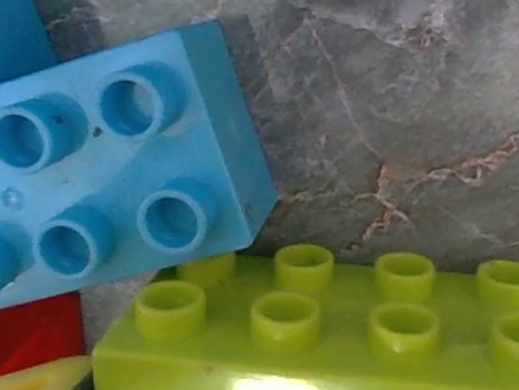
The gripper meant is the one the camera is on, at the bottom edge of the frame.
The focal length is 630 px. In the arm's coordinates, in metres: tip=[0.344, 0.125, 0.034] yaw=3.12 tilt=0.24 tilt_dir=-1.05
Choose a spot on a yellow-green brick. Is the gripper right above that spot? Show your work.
Yellow-green brick: pixel (403, 382)
Spot straight below the gripper: (350, 384)
Gap right in the picture ≈ 0.009 m
Gap up in the picture ≈ 0.010 m
Picture right, in the arm's axes = (cos(yaw), sin(yaw)) = (cos(3.12), sin(3.12)) = (-1.000, 0.022)
Picture up, in the arm's axes = (-sin(yaw), cos(yaw)) = (-0.022, -1.000)
Move = gap right * picture right + gap up * picture up = 0.009 * (-1.000, 0.022) + 0.010 * (-0.022, -1.000) = (-0.009, -0.010) m
Goal = tip + move = (0.344, 0.125) + (-0.009, -0.010) = (0.335, 0.115) m
Length of the move = sqrt((-0.009)^2 + (-0.010)^2) = 0.013 m
Lined up (within 0.02 m)? 0.013 < 0.02, so yes
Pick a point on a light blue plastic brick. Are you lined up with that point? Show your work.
Light blue plastic brick: pixel (110, 165)
Spot straight below the gripper: (350, 384)
Gap right in the picture ≈ -0.033 m
Gap up in the picture ≈ 0.033 m
Picture right, in the arm's axes = (cos(yaw), sin(yaw)) = (cos(3.12), sin(3.12)) = (-1.000, 0.022)
Picture up, in the arm's axes = (-sin(yaw), cos(yaw)) = (-0.022, -1.000)
Move = gap right * picture right + gap up * picture up = -0.033 * (-1.000, 0.022) + 0.033 * (-0.022, -1.000) = (0.032, -0.034) m
Goal = tip + move = (0.344, 0.125) + (0.032, -0.034) = (0.376, 0.091) m
Length of the move = sqrt(0.032^2 + (-0.034)^2) = 0.047 m
Lined up (within 0.02 m)? 0.047 >= 0.02, so no
